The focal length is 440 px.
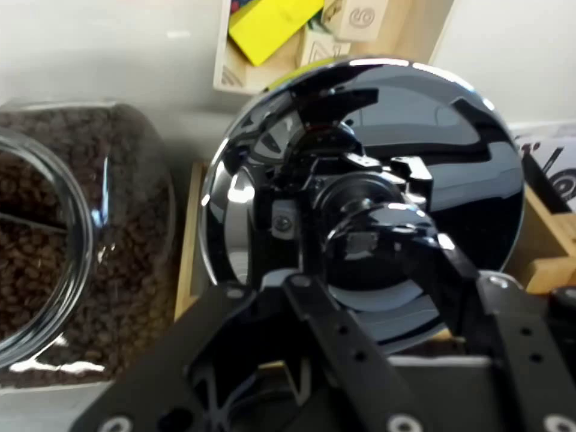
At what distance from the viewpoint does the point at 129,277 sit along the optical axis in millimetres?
263

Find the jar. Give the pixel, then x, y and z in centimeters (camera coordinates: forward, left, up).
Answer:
[84,230], at (23.8, 11.0, -0.8)

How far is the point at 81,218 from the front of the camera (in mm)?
237

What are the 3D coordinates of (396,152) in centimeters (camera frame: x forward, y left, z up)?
(16.9, -4.2, 2.5)

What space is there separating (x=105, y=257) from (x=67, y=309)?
0.111 feet

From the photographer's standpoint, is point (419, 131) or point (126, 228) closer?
point (419, 131)

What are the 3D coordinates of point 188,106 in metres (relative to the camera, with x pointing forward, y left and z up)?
(0.342, 0.077, 0.085)

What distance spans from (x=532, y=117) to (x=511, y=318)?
335mm

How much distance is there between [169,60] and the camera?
1.037 feet

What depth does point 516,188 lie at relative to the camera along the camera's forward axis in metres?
0.178

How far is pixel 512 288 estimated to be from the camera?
0.123 meters

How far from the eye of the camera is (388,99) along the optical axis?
15.7cm

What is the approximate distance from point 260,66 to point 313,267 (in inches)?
8.52

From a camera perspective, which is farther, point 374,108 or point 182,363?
point 374,108

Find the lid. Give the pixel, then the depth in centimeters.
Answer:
(422, 120), 16.3 centimeters

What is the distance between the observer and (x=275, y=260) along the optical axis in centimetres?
17.6

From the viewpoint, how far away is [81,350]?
26.4 cm

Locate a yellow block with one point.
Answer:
[275, 27]

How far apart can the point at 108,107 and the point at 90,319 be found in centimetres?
12.6
